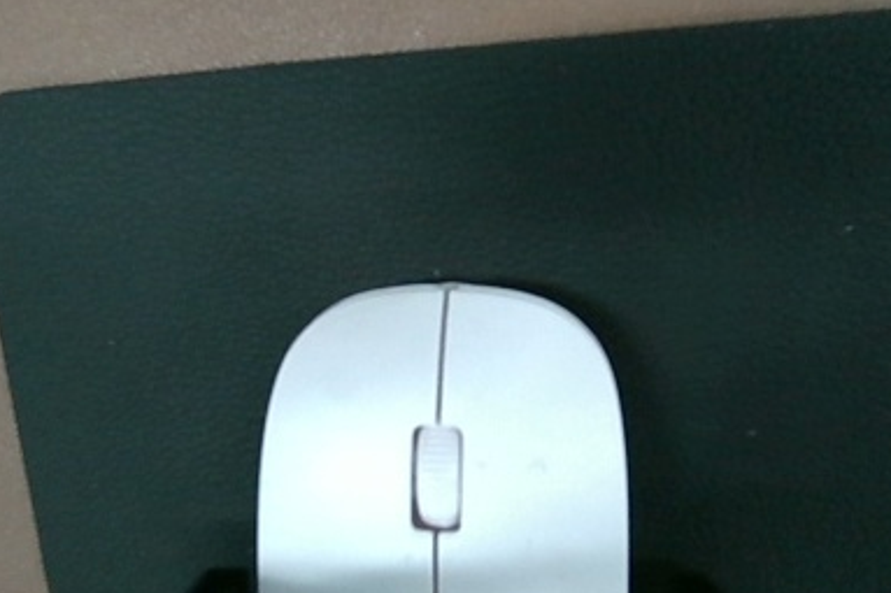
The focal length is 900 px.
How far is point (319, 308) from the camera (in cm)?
15.2
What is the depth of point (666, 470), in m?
0.152
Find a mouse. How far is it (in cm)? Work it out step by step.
Pixel: (447, 526)
Edges: (257, 565), (629, 565)
Size in pixels = 629 - 257 = 372 px
Physical size ≈ 5.6 cm
Distance = focal length × physical size / size in pixels = 900 × 5.6 / 372 = 13.5 cm
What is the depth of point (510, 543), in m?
0.134
